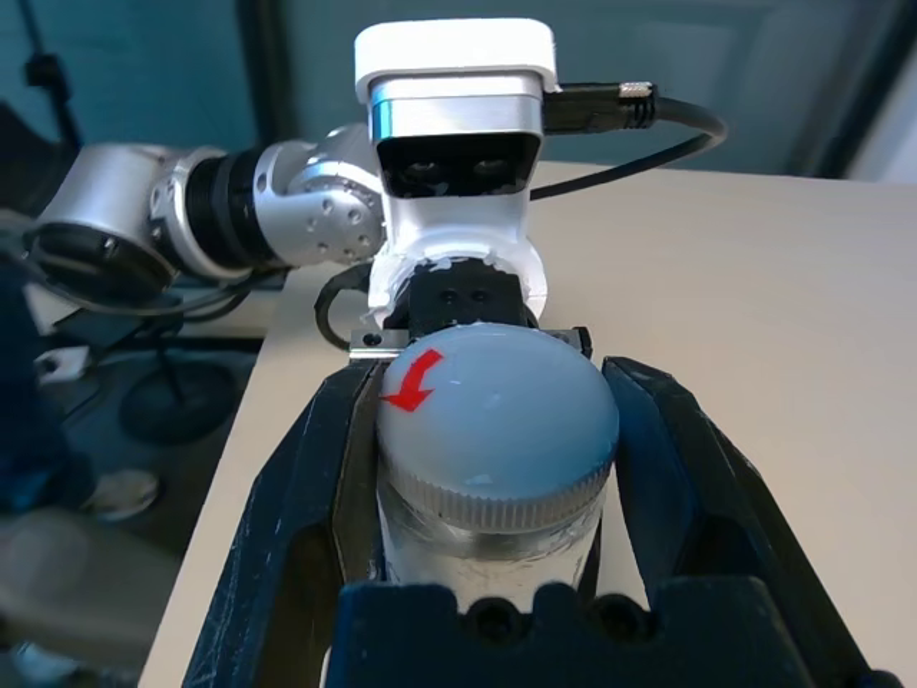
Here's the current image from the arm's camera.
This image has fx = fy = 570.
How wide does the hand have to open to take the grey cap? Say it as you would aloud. forty-eight millimetres
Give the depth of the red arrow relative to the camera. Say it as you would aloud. one hundred twenty millimetres
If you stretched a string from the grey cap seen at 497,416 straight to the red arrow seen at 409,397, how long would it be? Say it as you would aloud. nineteen millimetres
